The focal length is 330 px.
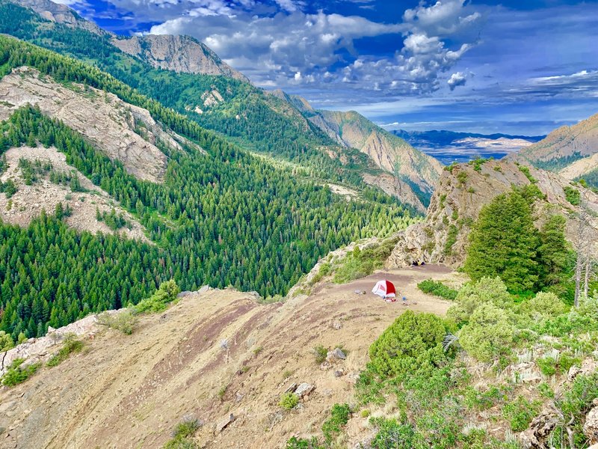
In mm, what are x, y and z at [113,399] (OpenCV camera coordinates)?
(-19884, 18760, 35531)

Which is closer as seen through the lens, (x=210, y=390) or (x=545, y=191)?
(x=210, y=390)

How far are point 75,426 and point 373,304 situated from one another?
1295 inches

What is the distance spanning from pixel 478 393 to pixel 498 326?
15.9 feet

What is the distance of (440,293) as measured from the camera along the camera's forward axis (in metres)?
39.1

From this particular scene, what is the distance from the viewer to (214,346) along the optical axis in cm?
3991

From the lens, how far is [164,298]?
65438 mm

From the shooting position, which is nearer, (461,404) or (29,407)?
(461,404)

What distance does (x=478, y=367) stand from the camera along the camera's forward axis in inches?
664

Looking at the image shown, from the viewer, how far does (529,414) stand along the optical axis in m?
11.5

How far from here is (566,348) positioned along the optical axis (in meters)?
14.4

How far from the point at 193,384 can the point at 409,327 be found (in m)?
23.4

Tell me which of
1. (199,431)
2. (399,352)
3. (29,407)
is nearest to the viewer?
(399,352)

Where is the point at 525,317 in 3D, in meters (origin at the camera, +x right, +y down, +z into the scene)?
(13.36, 5.48, 19.47)

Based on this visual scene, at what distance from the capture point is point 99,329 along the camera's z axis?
5275 centimetres

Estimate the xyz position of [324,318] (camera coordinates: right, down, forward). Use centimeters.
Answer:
(262, 952, 3353)

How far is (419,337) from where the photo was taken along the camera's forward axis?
67.1ft

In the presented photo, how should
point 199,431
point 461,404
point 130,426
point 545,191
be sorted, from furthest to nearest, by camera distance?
point 545,191 → point 130,426 → point 199,431 → point 461,404

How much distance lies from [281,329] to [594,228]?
1793 inches

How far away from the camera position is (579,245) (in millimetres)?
30688

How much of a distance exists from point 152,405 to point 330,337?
753 inches

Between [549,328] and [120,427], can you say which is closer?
[549,328]

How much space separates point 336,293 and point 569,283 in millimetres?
26954
